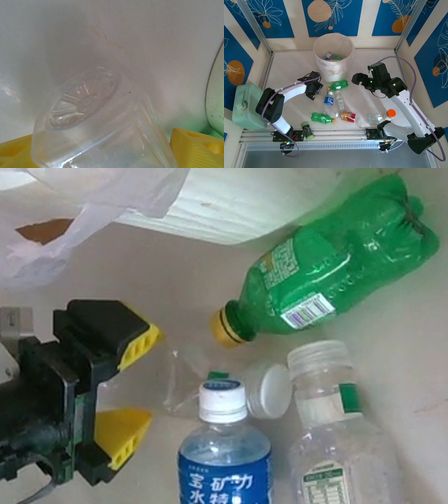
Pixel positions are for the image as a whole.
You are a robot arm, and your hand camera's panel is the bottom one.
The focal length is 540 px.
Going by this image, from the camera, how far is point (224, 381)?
1.124 ft

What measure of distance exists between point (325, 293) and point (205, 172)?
10.9cm

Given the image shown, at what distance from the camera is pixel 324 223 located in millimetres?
322

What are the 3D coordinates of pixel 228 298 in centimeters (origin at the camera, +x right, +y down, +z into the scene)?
(0.4, -2.9, 42.6)

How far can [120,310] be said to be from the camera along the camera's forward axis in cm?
38.0

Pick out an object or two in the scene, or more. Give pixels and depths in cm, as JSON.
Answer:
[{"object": "loose white cap", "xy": [274, 388], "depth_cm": 37.8}]

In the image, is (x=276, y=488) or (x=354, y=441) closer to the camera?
(x=354, y=441)

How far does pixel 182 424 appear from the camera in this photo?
0.449 meters

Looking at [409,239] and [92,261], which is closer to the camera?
[409,239]

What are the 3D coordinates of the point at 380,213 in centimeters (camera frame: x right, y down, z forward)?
(8.7, -6.8, 29.6)

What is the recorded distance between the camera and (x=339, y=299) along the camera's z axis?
31.7cm

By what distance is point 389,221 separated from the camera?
293 millimetres

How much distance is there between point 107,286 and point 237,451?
25.8 centimetres

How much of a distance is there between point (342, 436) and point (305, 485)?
36mm

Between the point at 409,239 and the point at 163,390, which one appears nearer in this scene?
the point at 409,239

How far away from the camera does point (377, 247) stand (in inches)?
11.67

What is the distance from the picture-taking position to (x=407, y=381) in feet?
1.075

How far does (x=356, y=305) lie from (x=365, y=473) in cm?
11.7
